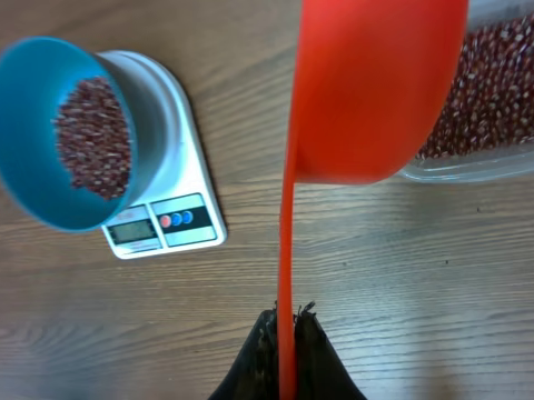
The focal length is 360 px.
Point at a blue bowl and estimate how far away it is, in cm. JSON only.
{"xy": [43, 65], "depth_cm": 32.5}
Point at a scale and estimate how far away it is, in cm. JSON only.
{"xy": [169, 222], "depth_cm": 39.8}
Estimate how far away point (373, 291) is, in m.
0.368
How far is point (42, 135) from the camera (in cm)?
37.1
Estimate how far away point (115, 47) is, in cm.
39.0
